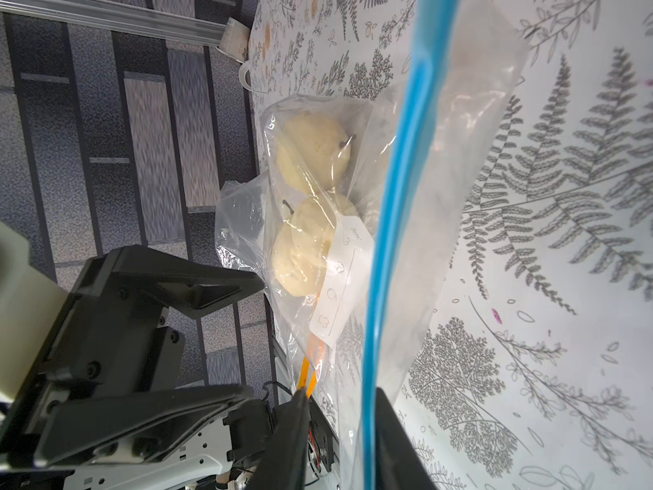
Along the viewing direction, how far away is the point at [525, 82]?
5.0 in
Range to the point at [649, 271]?
3.8 in
What is the true 3D distance from the point at [139, 54] to the point at [525, 82]?
31.5 in
which is deeper the point at [385, 62] or the point at [139, 54]
The point at [139, 54]
I need to know which of the point at [500, 78] and the point at [185, 216] is farther from the camera.
The point at [185, 216]
The point at [257, 170] — depth?
29.8 in
